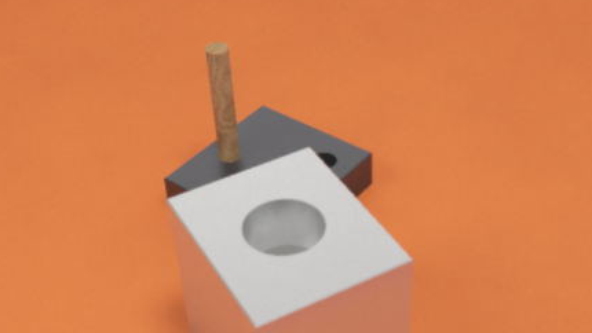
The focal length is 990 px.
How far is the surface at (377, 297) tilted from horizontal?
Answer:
90°
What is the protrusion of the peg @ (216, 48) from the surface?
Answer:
2.3 in
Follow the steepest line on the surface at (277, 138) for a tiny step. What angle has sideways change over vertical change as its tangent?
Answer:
90°
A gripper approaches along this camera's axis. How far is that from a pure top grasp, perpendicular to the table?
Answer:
51°
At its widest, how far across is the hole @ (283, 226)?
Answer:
1.1 in
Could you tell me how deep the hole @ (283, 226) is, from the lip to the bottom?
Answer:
0.9 in
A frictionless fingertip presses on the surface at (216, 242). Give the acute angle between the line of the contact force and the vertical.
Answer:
0°
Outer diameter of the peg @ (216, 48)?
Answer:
0.4 in
